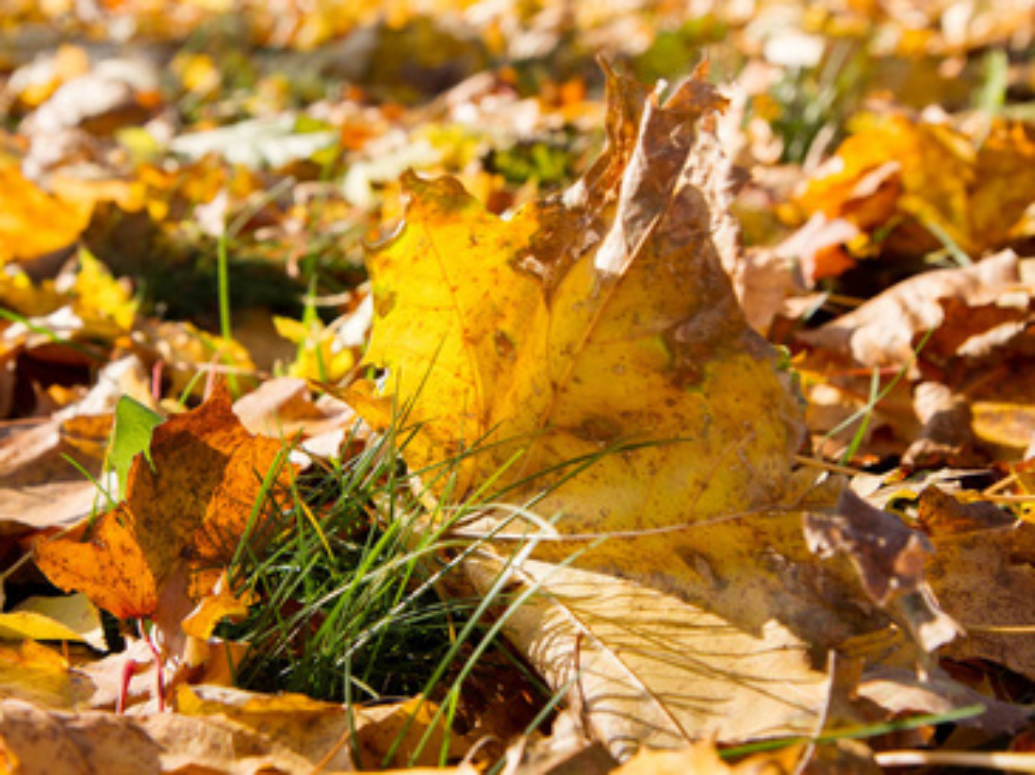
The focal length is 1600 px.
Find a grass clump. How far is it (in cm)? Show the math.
Position in the image: (366, 589)
Edges: (261, 521), (541, 697)
Size in pixels = sqrt((541 - 261)**2 + (697 - 521)**2) = 331 px
Physical size ~ 7.9 cm
Depth = focal length * physical size / size in pixels = 1600 * 7.9 / 331 = 38.2 cm
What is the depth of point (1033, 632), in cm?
38.0
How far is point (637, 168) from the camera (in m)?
0.38
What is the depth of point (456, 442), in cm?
39.4
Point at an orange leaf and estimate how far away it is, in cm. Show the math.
Position in the image: (171, 513)
Edges: (83, 592), (264, 436)
Size in pixels = sqrt((264 - 83)**2 + (592 - 436)**2) = 239 px
Physical size ~ 5.7 cm
Depth = focal length * physical size / size in pixels = 1600 * 5.7 / 239 = 38.2 cm
